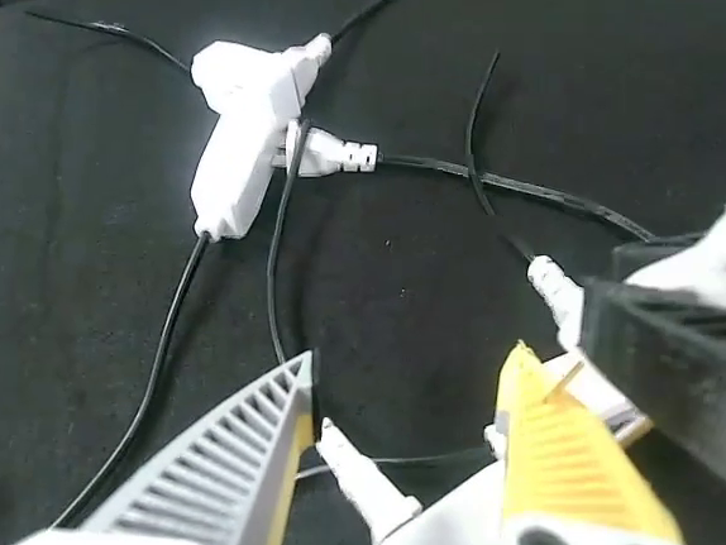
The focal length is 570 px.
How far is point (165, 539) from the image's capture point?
7.4cm

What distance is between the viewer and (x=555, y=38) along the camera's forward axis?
0.300 m

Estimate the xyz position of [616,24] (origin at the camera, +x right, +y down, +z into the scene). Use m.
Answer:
(0.132, -0.129, 0.304)

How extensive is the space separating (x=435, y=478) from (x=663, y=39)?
0.822ft

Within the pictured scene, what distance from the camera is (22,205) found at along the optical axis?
257 millimetres

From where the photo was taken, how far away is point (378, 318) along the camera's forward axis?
0.213 metres

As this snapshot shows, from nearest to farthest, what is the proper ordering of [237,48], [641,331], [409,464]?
[641,331]
[409,464]
[237,48]

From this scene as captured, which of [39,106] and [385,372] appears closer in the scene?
[385,372]

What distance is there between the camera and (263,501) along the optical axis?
3.50 inches

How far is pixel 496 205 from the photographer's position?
0.790ft

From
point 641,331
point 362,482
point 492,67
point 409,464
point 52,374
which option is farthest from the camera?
point 492,67

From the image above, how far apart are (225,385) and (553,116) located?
0.616 ft

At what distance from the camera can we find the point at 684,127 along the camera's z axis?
26.0 centimetres

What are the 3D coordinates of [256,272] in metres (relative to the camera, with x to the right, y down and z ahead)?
(-0.043, 0.000, 0.228)

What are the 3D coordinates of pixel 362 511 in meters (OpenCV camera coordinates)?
(0.000, 0.065, 0.158)

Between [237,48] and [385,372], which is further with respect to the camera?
[237,48]

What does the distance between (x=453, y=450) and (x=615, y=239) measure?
107 mm

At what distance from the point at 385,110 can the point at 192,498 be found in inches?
8.85

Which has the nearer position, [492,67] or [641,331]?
[641,331]

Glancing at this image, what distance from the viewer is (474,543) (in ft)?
0.471

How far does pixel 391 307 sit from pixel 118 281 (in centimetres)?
11.1

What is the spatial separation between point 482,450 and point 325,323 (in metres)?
0.070

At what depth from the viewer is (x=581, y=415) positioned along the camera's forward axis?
10.3cm
